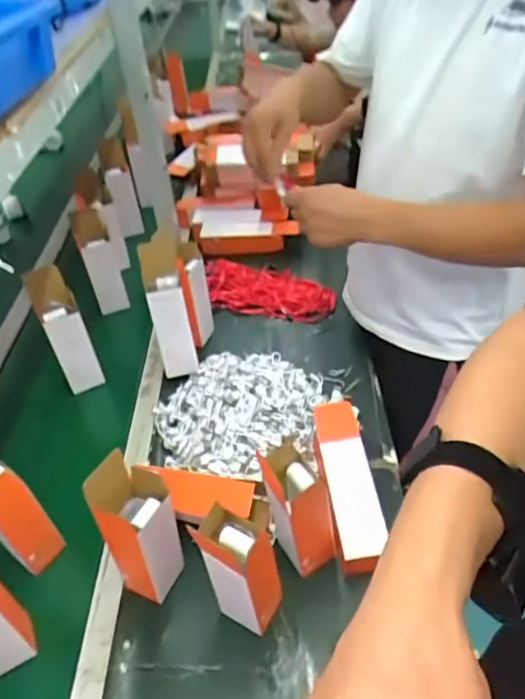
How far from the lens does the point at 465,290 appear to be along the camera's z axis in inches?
35.12

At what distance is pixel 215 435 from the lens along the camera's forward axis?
2.887 feet

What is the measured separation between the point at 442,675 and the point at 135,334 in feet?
3.663

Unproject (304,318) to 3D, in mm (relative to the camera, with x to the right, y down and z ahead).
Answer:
(91, -68, 1172)

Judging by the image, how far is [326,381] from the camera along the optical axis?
3.357 ft

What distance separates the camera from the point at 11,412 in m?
1.085

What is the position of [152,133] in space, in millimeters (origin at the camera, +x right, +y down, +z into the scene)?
(-239, -469, 1159)

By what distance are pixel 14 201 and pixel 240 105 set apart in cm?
84.4

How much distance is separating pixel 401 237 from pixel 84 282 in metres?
0.728

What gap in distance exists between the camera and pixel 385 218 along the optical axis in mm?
717

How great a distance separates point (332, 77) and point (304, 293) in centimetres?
46.0

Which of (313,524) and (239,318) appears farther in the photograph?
(239,318)

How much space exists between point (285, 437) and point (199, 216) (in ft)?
2.662

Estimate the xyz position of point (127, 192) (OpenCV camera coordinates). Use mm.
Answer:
(-350, -410, 1389)

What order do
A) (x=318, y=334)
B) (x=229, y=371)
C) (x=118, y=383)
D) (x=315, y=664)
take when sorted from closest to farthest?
(x=315, y=664) < (x=229, y=371) < (x=318, y=334) < (x=118, y=383)

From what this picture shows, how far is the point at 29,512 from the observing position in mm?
714

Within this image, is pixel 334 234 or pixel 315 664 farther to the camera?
pixel 334 234

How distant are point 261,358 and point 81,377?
1.149ft

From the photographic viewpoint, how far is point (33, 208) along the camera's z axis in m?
2.011

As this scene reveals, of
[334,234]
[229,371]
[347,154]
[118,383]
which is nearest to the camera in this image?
[334,234]

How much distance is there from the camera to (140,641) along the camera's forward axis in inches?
27.34

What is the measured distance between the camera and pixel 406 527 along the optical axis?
11.52 inches

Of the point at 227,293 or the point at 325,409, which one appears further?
the point at 227,293
